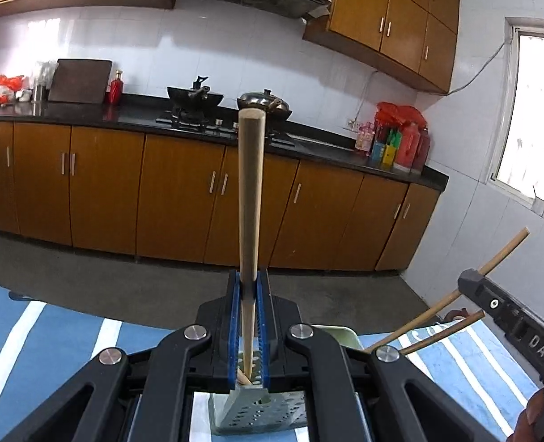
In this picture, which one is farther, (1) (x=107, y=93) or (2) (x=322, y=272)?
(2) (x=322, y=272)

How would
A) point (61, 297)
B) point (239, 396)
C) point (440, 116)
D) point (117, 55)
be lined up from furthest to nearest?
point (440, 116)
point (117, 55)
point (61, 297)
point (239, 396)

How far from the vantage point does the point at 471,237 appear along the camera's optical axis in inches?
58.05

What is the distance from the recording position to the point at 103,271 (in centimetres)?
123.2

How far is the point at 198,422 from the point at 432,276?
1962mm

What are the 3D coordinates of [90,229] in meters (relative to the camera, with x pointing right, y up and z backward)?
(-0.939, -0.053, -1.211)

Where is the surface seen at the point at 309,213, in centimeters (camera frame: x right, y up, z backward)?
(20.8, 4.2, -151.0)

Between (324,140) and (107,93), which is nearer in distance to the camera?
(107,93)

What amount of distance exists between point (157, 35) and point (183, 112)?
621 millimetres

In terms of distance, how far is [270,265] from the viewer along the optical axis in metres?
1.617

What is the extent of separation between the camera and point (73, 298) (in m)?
1.004

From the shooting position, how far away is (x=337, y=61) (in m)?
1.699

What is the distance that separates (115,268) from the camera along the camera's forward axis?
128.5cm

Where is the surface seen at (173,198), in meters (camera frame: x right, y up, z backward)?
(-0.471, 0.105, -1.270)

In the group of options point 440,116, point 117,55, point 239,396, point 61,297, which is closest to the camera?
point 239,396

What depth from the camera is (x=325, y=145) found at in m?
1.828

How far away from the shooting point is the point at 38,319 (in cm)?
27.2

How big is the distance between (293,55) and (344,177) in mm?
912

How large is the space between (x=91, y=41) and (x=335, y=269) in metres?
2.194

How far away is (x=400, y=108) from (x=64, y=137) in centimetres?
221.1

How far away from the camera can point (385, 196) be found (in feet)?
5.262

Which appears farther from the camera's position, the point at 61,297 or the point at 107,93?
the point at 107,93

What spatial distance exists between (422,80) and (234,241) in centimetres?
172.6
